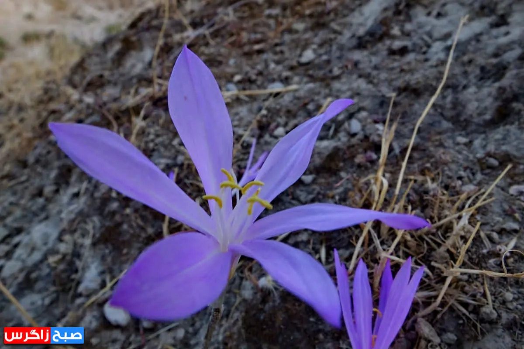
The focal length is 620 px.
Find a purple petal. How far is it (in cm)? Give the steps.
Location: (325, 219)
Endpoints: (249, 228), (423, 219)
Size in pixels = sqrt((423 - 249)^2 + (228 - 219)^2) = 174 px
Real size ≈ 3.5 cm
Depth = focal length * real size / size in pixels = 620 * 3.5 / 174 = 12.5 cm
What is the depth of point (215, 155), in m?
0.14
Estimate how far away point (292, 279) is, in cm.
11.3
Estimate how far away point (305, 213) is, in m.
0.13
